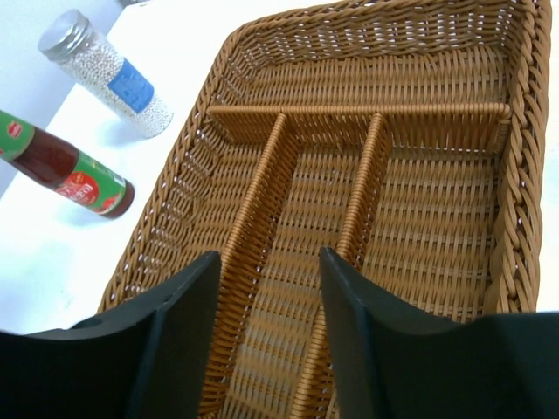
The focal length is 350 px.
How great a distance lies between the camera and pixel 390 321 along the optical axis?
0.070m

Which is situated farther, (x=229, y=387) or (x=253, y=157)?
(x=253, y=157)

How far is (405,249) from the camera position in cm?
25.8

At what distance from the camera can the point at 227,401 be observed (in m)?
0.263

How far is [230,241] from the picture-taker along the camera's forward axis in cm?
25.8

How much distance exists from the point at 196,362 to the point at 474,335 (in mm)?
89

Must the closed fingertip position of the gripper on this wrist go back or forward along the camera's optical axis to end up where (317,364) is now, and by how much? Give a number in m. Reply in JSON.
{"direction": "forward", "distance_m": 0.055}

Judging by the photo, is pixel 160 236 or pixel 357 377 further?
pixel 160 236

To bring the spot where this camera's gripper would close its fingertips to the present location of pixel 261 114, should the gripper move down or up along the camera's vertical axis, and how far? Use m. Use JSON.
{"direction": "up", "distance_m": 0.108}

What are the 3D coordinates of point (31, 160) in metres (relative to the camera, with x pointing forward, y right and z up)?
(0.326, -0.239, 0.050)

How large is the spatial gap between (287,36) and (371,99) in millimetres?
118

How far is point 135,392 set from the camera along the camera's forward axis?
0.065 meters

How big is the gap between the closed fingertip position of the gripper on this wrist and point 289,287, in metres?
0.141

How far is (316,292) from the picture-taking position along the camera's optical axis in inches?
10.73

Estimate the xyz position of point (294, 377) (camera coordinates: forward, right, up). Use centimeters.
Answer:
(25.2, 1.0, -12.2)

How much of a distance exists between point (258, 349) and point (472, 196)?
0.662 feet

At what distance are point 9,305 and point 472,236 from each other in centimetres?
52.4

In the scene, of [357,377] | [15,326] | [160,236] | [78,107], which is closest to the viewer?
[357,377]

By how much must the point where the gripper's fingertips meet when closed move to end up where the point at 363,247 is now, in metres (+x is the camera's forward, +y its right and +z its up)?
(0.114, 0.068, -0.007)

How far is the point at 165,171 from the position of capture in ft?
1.064

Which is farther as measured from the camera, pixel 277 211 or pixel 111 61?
pixel 111 61

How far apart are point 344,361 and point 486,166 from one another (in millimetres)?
233

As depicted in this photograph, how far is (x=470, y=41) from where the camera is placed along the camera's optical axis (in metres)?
0.305

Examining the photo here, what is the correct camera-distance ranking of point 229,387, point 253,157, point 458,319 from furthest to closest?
point 253,157 > point 229,387 > point 458,319

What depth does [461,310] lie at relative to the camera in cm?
22.7

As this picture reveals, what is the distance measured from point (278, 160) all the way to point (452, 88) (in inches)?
6.53

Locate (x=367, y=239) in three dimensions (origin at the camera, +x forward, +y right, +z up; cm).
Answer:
(26.6, 6.7, -2.1)
